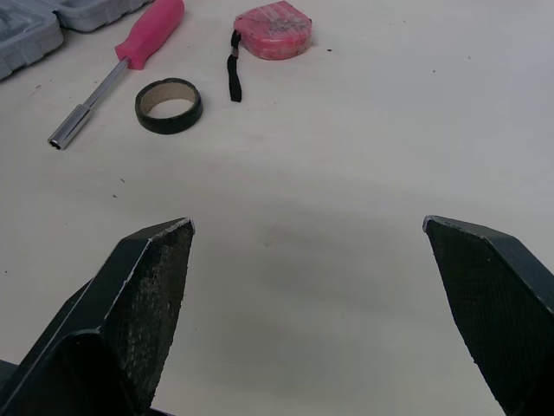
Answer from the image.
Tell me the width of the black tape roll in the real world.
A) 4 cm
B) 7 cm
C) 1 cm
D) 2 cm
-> A
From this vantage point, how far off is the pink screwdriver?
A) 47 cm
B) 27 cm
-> B
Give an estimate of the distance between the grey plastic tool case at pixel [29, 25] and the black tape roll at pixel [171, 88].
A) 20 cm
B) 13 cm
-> B
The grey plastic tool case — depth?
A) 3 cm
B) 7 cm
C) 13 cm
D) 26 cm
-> D
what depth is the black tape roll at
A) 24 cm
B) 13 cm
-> A
